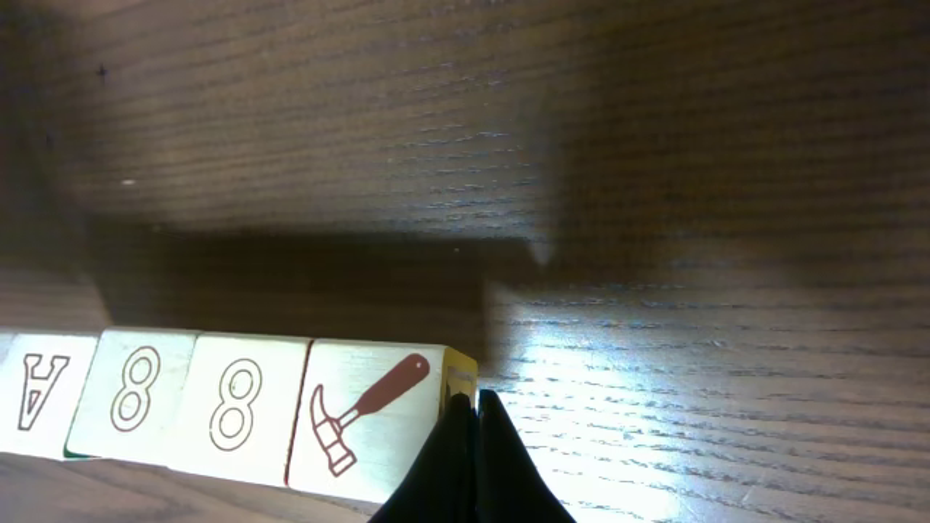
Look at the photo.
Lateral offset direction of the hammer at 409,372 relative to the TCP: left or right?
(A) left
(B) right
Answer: (A) left
